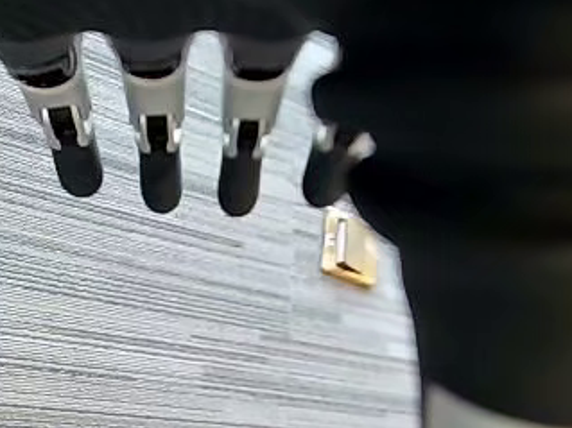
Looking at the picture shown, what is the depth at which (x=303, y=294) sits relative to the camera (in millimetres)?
834

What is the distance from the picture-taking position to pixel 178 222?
0.751 metres

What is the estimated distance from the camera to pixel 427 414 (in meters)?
0.076

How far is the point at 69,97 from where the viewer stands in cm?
14.4

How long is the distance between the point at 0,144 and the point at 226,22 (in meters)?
0.642

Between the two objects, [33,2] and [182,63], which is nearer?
[33,2]

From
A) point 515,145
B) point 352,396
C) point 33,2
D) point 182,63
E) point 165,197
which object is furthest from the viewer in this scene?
point 352,396

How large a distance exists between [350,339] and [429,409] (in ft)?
2.644

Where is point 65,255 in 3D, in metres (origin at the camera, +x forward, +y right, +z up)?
(0.653, -0.265, -0.049)

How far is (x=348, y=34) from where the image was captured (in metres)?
0.065

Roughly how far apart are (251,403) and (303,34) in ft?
2.262

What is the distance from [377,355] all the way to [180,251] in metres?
0.364

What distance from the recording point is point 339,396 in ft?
2.685

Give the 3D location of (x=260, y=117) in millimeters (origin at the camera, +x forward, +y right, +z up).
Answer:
(162, -8, 27)

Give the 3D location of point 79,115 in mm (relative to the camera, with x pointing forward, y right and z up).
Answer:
(153, -56, 26)

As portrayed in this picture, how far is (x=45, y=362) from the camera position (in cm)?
60.2

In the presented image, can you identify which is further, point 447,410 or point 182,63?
point 182,63

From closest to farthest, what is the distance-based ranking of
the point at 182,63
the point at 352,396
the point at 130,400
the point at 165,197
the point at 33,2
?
the point at 33,2
the point at 182,63
the point at 165,197
the point at 130,400
the point at 352,396

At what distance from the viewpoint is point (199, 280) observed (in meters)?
0.746

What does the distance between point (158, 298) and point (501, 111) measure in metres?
0.685

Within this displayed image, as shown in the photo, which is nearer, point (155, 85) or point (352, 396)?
point (155, 85)

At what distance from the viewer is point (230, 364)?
0.735m

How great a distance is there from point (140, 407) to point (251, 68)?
1.964 feet
